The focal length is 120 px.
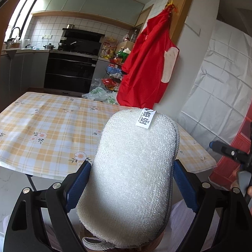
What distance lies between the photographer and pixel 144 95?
2.768 ft

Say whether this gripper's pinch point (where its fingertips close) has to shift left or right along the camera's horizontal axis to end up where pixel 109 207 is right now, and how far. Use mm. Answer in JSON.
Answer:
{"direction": "left", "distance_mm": 20}

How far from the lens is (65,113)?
1.744 feet

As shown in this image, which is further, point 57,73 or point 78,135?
point 57,73

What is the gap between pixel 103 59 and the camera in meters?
1.79

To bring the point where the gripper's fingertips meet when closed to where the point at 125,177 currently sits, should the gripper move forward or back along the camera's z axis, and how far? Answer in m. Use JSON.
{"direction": "back", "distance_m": 0.036}

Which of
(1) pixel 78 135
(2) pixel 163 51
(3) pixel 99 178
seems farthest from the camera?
(2) pixel 163 51

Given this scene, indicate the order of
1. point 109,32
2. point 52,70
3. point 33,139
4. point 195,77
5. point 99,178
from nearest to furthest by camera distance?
point 99,178, point 33,139, point 195,77, point 52,70, point 109,32

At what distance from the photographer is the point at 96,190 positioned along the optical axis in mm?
93

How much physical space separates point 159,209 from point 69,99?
2.448ft

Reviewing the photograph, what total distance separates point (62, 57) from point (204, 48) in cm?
201.1

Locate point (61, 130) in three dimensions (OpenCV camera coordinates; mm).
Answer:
(-250, 16, 419)

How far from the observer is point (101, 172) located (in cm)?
10.0

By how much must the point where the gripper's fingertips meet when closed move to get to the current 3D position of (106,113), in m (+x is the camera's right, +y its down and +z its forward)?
(-0.114, -0.109, 0.540)

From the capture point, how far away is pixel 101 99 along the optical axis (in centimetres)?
138.2

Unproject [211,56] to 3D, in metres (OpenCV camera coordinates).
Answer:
(0.755, -0.629, 0.718)

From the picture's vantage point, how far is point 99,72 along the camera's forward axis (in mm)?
1893

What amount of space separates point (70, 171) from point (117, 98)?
95.6cm

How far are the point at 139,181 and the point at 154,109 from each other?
2.950 ft

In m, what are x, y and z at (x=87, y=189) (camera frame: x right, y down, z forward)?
(-0.038, 0.060, 0.099)

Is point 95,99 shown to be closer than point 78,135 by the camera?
No

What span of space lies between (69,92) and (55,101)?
1.57m

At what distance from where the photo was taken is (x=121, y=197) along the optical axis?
8.5 cm

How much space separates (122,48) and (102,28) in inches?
48.22

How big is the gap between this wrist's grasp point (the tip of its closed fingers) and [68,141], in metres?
0.33

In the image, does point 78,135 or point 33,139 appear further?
point 78,135

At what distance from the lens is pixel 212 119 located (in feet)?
2.70
